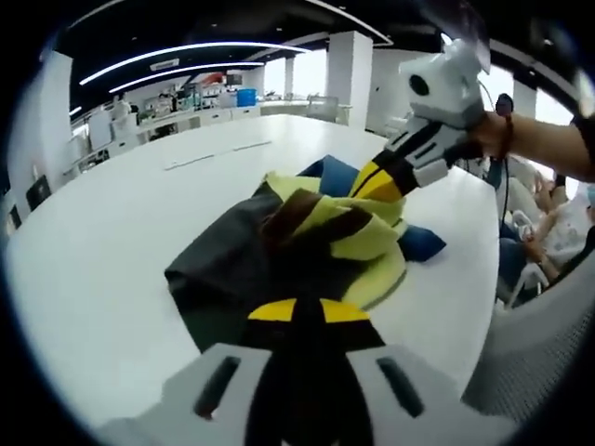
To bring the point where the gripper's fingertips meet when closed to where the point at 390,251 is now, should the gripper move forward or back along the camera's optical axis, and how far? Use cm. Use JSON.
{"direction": "forward", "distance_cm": 4.3}

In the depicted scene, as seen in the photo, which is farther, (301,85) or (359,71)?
(301,85)

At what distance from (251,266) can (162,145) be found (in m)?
0.763

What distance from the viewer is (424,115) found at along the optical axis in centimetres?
16.1

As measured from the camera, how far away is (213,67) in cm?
456.2

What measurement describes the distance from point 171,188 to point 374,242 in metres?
0.334

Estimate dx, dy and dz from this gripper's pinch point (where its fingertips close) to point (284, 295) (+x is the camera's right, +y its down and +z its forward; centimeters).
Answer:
(-1.3, 0.6, 1.2)

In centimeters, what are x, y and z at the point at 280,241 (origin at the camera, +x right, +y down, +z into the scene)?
(-1.8, 1.6, 13.9)

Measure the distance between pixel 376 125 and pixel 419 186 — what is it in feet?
16.918

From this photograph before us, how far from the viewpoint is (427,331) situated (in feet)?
0.381

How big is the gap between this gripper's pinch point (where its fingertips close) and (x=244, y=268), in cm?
5.1

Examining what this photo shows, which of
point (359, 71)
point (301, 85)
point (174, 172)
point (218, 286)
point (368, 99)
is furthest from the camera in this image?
point (301, 85)

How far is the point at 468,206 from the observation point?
0.290 metres

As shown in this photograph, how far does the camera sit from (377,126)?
4.391 metres

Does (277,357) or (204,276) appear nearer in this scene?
(277,357)

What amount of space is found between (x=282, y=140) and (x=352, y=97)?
4065 mm

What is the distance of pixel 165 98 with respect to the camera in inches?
148.09

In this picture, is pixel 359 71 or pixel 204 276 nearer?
pixel 204 276

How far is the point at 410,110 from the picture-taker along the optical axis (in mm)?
3583

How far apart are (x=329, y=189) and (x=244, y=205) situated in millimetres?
93

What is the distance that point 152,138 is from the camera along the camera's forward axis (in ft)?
10.877

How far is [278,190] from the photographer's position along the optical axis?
0.217 meters

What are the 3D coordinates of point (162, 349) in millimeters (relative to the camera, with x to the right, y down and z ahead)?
(-108, 98, 91)

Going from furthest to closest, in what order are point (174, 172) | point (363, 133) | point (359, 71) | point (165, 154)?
point (359, 71)
point (363, 133)
point (165, 154)
point (174, 172)

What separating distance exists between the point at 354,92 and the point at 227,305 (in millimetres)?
4603

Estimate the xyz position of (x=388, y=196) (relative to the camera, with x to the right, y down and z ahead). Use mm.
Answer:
(77, -21, 172)

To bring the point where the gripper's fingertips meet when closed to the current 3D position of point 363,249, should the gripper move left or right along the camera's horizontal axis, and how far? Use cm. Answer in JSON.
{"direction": "right", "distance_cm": 4.8}
